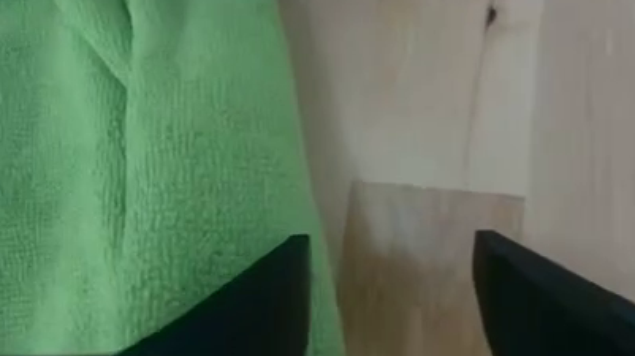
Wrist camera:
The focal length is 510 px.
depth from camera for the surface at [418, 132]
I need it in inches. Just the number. 5.7
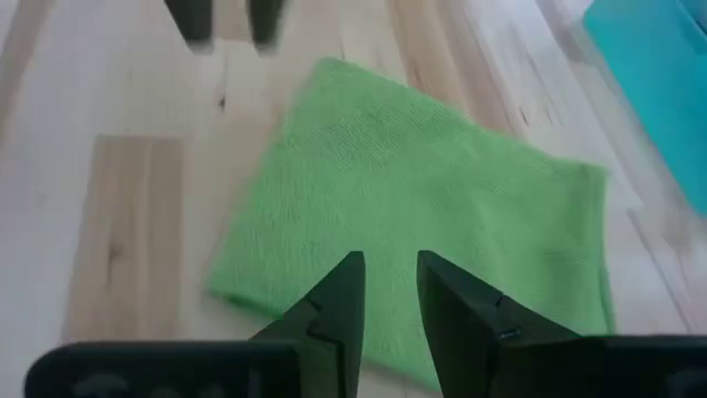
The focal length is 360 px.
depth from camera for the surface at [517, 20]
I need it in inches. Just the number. 13.1
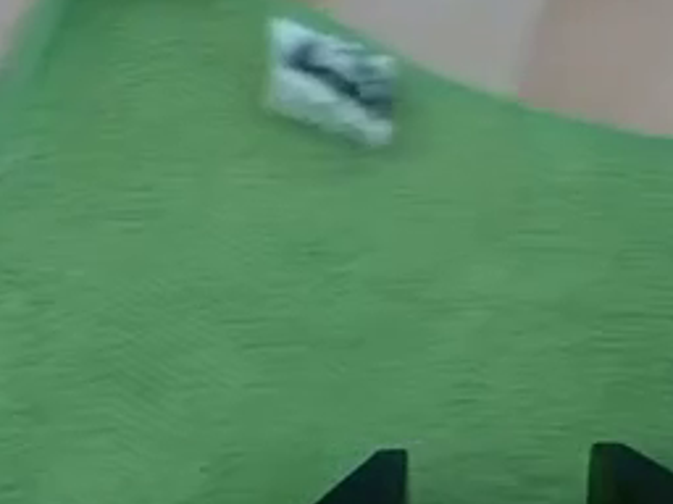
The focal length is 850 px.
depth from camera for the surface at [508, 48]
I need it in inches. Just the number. 7.2
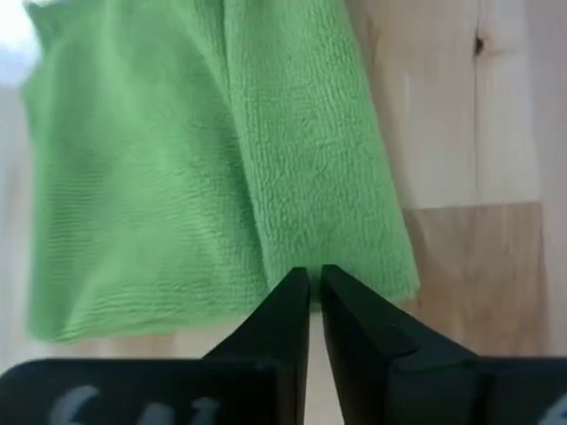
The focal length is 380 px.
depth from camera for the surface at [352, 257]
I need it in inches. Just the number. 4.5
